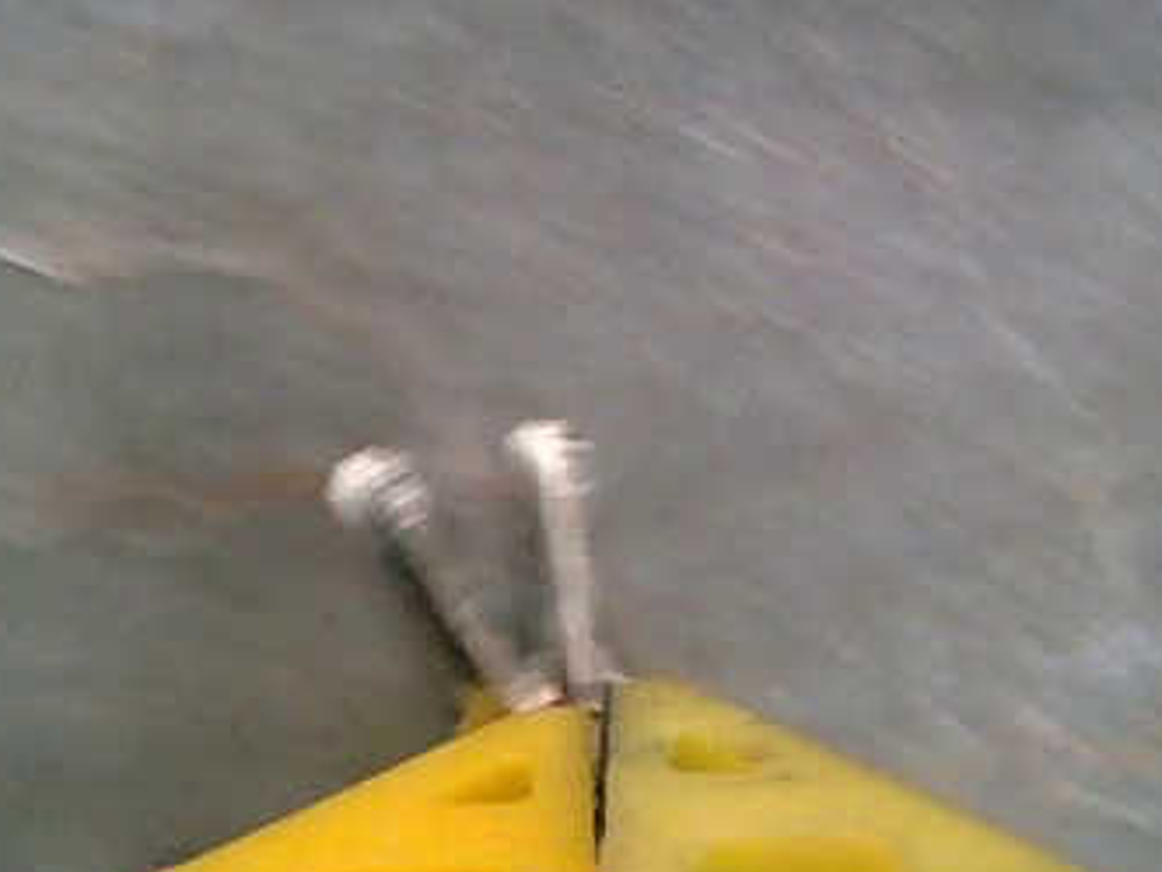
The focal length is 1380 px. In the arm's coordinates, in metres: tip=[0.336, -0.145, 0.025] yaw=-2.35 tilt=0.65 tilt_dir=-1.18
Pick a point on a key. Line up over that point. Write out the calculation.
Key: pixel (561, 548)
Going straight down, the gripper lands at: (574, 723)
Offset right in the image ≈ -0.001 m
Offset up in the image ≈ 0.013 m
Image right, in the arm's axes = (cos(yaw), sin(yaw)) = (cos(-2.35), sin(-2.35)) = (-0.703, -0.711)
Image up, in the arm's axes = (-sin(yaw), cos(yaw)) = (0.711, -0.703)
Move = offset right · image right + offset up · image up = -0.001 · (-0.703, -0.711) + 0.013 · (0.711, -0.703) = (0.010, -0.008) m
Target = tip + move = (0.336, -0.145) + (0.010, -0.008) = (0.346, -0.153) m
Distance to move = √(0.010² + (-0.008)²) = 0.013 m
Lined up to begin with (within 0.02 m)? 0.013 < 0.02, so yes
